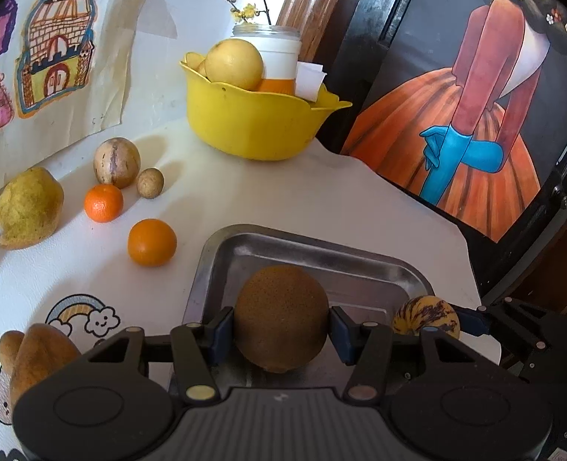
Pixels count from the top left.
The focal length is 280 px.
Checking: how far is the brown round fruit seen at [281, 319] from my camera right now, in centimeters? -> about 12.5 cm
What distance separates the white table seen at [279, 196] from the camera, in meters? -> about 0.297 m
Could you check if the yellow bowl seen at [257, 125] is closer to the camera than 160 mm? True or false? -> false
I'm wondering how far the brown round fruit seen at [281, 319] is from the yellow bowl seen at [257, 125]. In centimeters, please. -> about 21.4 cm
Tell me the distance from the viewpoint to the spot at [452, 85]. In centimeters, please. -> about 50.0 cm
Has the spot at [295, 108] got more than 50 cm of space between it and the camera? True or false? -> false
